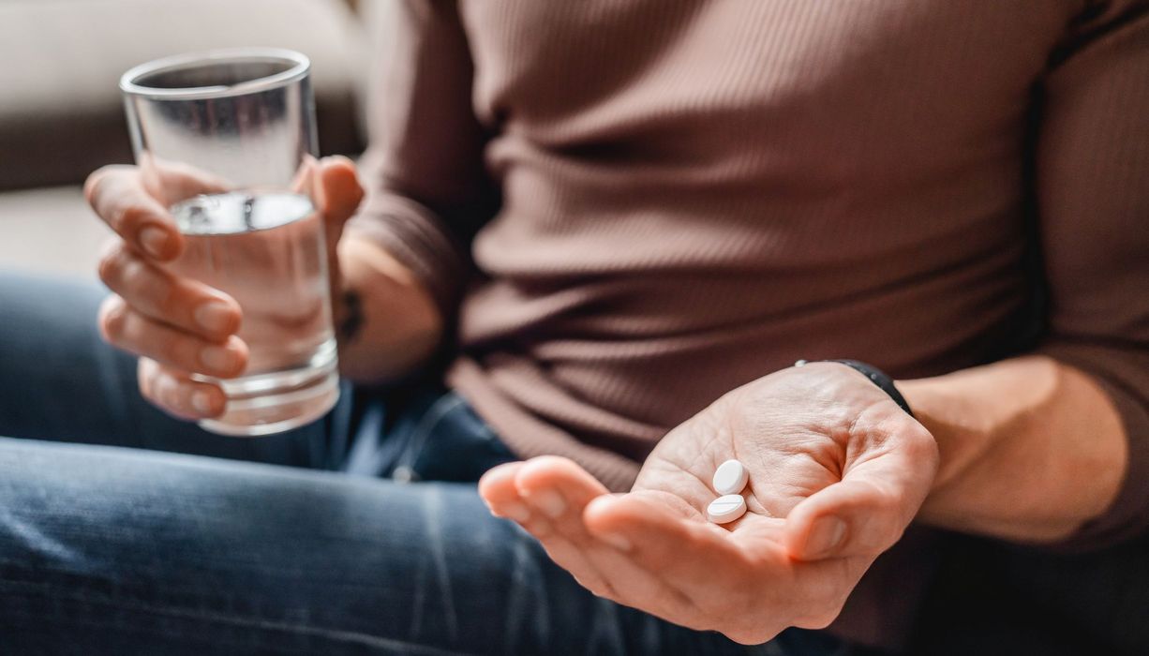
Please, the length of the clear glass of water at [244, 217] (centimeters)? Roughly is fine. About 14 cm.
